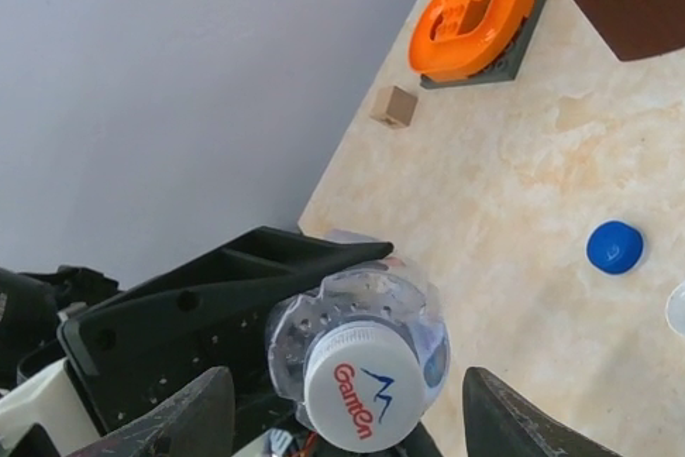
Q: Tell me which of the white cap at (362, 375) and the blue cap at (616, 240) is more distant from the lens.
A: blue cap
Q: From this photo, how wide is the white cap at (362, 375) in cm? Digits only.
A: 3.1
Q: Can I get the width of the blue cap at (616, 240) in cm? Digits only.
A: 2.9
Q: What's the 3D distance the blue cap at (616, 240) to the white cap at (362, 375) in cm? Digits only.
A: 24.6
